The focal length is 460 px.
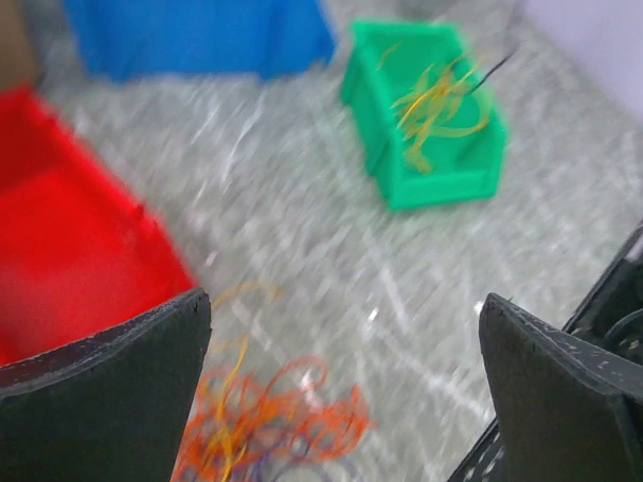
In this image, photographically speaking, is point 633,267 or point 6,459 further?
point 633,267

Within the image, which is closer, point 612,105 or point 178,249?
point 178,249

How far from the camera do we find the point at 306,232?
0.411 m

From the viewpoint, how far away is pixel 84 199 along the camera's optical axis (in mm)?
369

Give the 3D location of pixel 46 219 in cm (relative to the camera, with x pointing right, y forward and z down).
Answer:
(-20.7, 36.4, -1.6)

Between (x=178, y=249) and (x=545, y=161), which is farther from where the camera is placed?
(x=545, y=161)

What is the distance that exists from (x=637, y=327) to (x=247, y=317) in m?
0.380

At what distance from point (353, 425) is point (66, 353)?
0.287 metres

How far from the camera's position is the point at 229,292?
1.220 feet

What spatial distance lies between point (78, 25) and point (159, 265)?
0.207 meters

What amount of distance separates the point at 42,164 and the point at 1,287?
9.8 centimetres

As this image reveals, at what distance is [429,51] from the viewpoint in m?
0.480

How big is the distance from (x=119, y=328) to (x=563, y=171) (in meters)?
0.546

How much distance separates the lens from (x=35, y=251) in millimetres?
352

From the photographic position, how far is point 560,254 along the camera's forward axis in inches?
18.40

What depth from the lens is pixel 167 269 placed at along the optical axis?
31.6cm

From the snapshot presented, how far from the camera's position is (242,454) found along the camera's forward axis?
1.055ft

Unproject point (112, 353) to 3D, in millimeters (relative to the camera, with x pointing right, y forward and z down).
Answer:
(-42, 95, 23)

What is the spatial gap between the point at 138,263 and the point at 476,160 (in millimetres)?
324

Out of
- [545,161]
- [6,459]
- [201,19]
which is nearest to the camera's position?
[6,459]

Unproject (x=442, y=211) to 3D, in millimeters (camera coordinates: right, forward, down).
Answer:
(123, 456, -30)

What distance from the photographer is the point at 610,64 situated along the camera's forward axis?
2.075 feet

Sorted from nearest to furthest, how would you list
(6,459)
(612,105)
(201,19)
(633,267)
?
(6,459), (201,19), (633,267), (612,105)
